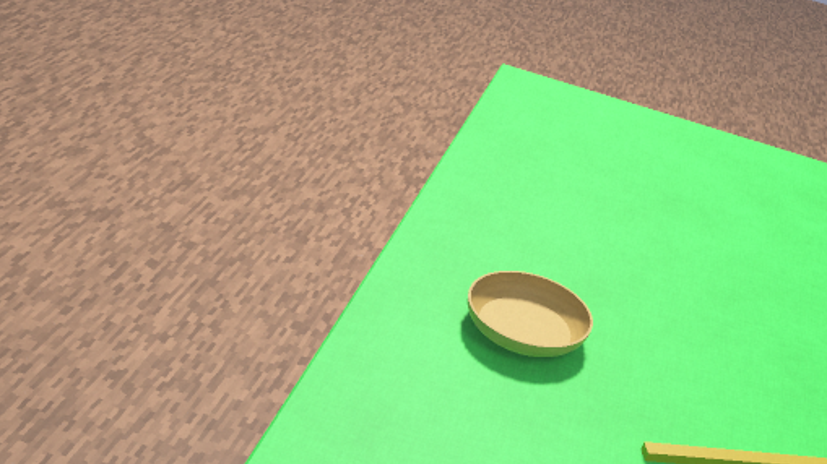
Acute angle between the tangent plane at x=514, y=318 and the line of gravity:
90°
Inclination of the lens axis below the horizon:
30°
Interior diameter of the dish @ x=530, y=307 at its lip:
3 inches
